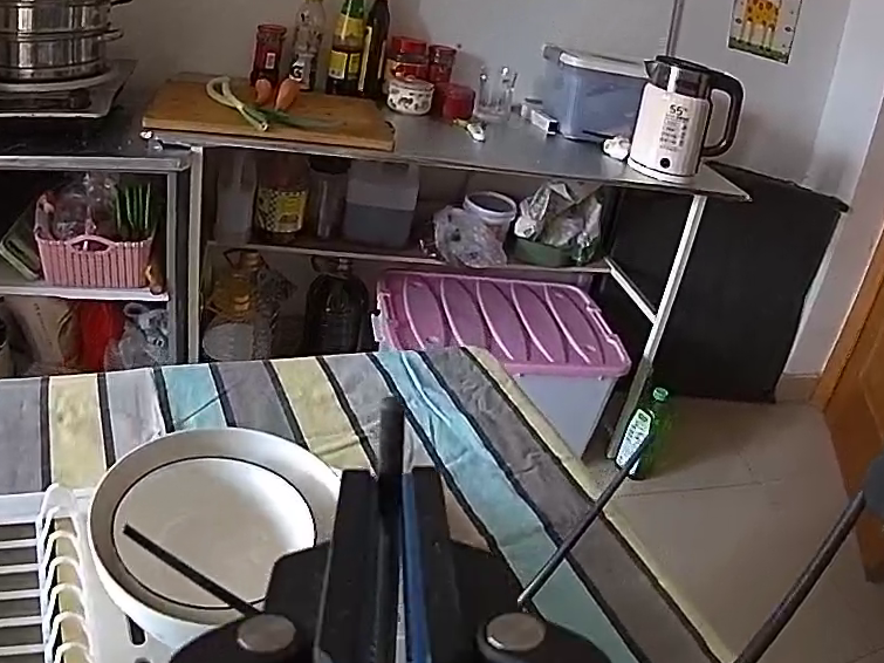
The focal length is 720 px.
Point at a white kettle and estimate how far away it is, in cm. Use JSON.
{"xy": [682, 120], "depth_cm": 128.9}
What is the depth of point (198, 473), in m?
0.43
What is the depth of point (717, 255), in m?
1.79
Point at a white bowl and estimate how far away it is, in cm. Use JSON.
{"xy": [208, 515], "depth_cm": 41.2}
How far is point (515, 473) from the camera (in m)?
0.58
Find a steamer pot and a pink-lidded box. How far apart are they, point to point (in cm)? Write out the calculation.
Steamer pot: at (54, 25), depth: about 115.1 cm
Pink-lidded box: at (501, 329), depth: about 155.1 cm
Difference in the image plane: about 102.6 cm
Depth difference = 155.1 - 115.1 = 40.0 cm
Total distance = sqrt(difference in the image plane^2 + depth difference^2) = sqrt(102.6^2 + 40.0^2) = 110.1 cm
